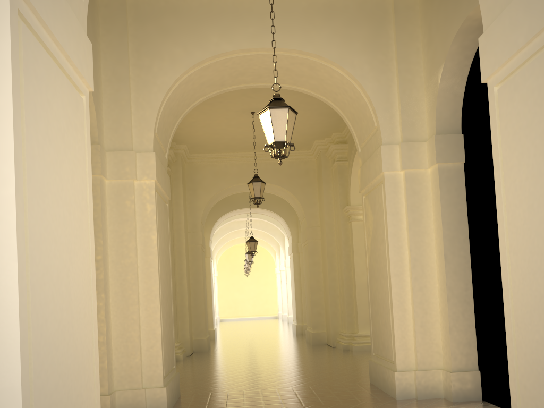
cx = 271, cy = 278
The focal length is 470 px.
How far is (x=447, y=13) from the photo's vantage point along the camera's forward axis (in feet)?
21.3

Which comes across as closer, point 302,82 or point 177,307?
point 302,82

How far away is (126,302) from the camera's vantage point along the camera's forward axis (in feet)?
22.7

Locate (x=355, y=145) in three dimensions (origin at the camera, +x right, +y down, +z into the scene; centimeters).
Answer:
(232, -369, 1298)

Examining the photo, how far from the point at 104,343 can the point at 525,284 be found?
17.4 feet

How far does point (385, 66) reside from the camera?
24.5ft

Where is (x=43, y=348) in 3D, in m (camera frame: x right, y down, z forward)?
(-1.41, 0.43, 2.87)

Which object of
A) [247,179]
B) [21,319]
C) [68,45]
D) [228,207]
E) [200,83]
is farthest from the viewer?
[228,207]

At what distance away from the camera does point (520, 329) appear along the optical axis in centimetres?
397

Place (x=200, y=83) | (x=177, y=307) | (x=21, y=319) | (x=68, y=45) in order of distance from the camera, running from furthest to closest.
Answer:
(x=177, y=307) → (x=200, y=83) → (x=68, y=45) → (x=21, y=319)

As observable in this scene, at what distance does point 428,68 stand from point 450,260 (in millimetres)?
3005

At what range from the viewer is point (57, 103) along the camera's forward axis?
130 inches

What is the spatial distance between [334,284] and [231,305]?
27.9 meters

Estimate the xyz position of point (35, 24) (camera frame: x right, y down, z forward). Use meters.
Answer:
(-1.52, -1.64, 3.00)

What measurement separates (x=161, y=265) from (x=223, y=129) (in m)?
7.31

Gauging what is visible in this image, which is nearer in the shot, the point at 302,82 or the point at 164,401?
the point at 164,401

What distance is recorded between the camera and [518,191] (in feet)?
12.8

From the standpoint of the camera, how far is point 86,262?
3.76 metres

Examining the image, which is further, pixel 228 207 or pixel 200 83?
pixel 228 207

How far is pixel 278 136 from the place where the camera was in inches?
221

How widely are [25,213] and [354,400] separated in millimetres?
5801

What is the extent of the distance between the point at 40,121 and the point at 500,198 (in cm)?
375

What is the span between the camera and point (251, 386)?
8917mm
